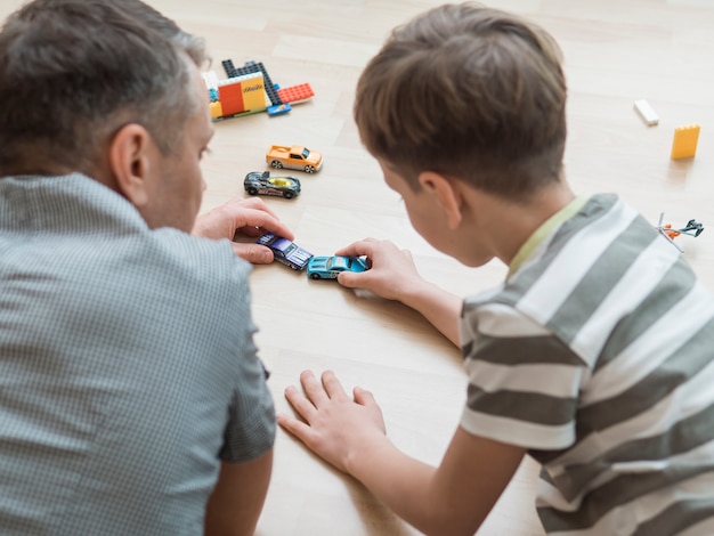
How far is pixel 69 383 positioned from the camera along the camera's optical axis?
28.4 inches

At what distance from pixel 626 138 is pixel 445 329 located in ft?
2.18

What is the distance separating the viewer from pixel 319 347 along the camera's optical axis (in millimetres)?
1342

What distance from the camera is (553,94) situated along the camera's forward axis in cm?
88

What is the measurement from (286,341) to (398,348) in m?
0.18

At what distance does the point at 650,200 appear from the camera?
5.16 ft

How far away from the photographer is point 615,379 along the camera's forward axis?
2.73ft

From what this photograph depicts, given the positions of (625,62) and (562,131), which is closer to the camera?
(562,131)

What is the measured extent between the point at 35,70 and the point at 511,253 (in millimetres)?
522

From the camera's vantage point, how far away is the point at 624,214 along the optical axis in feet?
2.95

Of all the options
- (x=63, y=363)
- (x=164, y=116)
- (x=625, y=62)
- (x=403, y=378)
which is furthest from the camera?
(x=625, y=62)

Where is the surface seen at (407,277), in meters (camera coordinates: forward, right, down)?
(1.38, 0.08, 0.02)

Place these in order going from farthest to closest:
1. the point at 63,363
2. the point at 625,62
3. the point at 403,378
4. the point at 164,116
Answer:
the point at 625,62, the point at 403,378, the point at 164,116, the point at 63,363

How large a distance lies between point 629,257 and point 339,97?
1.09 meters

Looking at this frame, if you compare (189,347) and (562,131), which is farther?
(562,131)

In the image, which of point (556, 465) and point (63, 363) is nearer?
point (63, 363)

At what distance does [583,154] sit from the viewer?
1.67 metres

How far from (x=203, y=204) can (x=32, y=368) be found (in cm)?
89

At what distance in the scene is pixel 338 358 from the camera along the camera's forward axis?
1.32 meters

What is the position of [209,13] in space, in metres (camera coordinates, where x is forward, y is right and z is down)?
(2.08, -0.37, -0.63)

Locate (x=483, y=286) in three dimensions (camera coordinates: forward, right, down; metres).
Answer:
(1.42, 0.21, 0.03)

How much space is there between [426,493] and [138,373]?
426mm

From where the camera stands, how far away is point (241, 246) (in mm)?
1460
